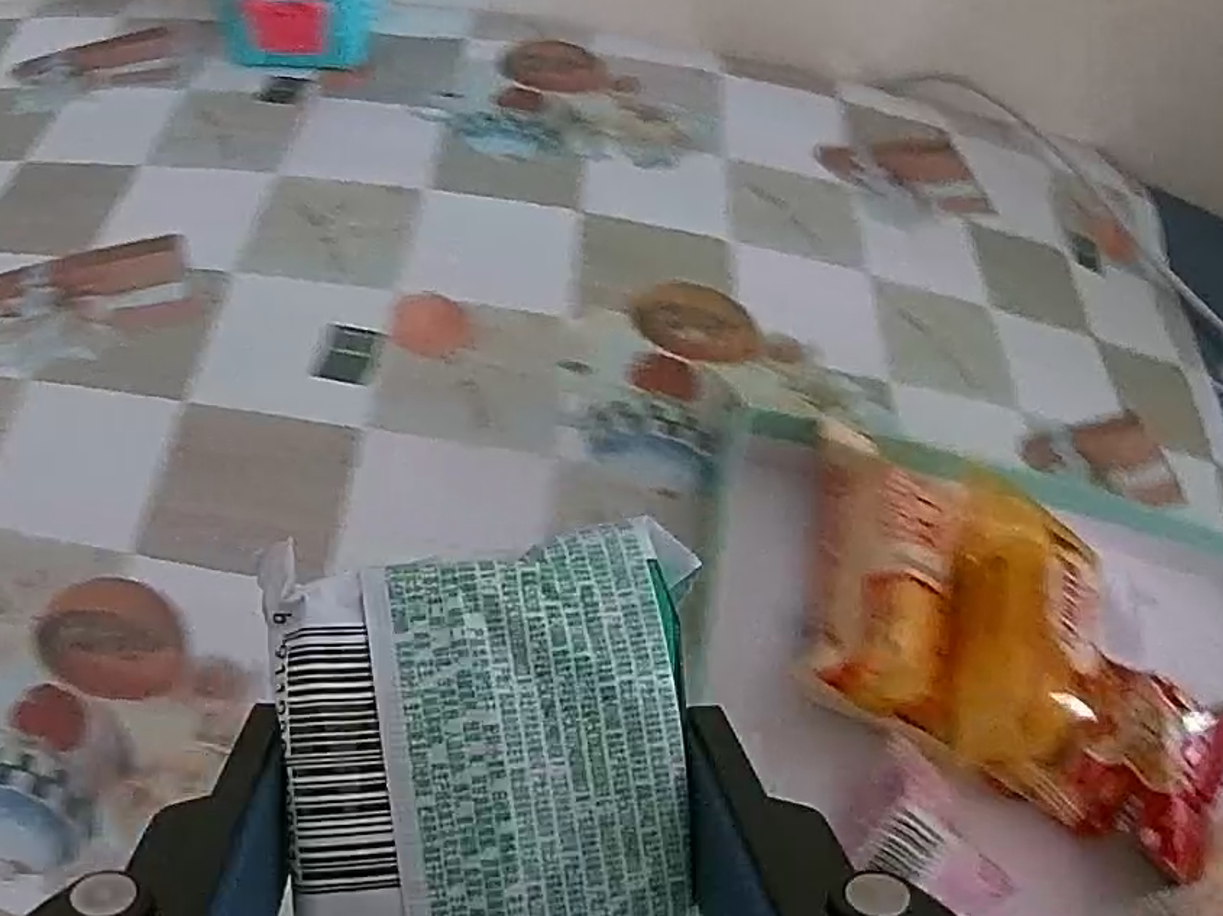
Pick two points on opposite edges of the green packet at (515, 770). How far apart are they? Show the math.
Actual size ≈ 4.8 cm
Endpoints: (288, 787), (684, 758)
Size in the image = √((684 − 288)² + (787 − 758)²) = 397 px
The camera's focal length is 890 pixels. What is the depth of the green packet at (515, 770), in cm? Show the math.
Distance = focal length × actual size ÷ size in the image = 890 × 4.8 ÷ 397 = 10.8 cm
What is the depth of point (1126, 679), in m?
0.239
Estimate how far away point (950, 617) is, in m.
0.247
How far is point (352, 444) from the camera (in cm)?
30.2
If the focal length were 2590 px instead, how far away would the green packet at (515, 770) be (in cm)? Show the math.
Distance = focal length × actual size ÷ size in the image = 2590 × 4.8 ÷ 397 = 31.3 cm
